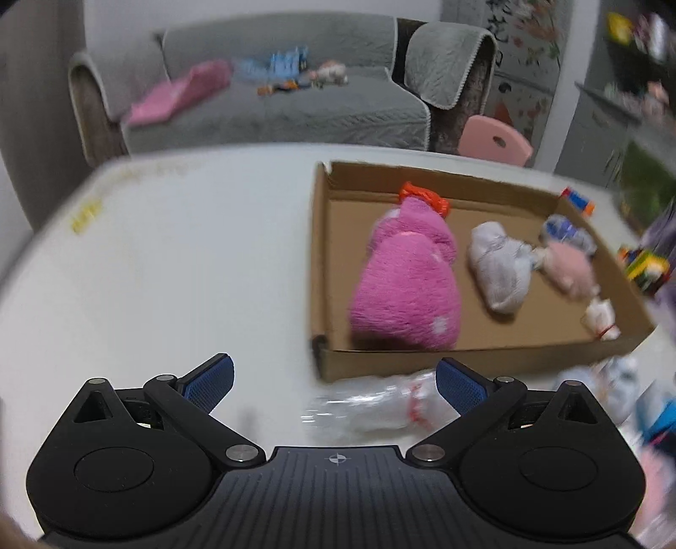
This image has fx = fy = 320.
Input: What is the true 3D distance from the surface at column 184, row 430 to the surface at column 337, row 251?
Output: 248 mm.
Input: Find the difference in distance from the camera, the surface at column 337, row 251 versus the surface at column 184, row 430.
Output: 235 mm.
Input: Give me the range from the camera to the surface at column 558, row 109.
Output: 1076 mm.
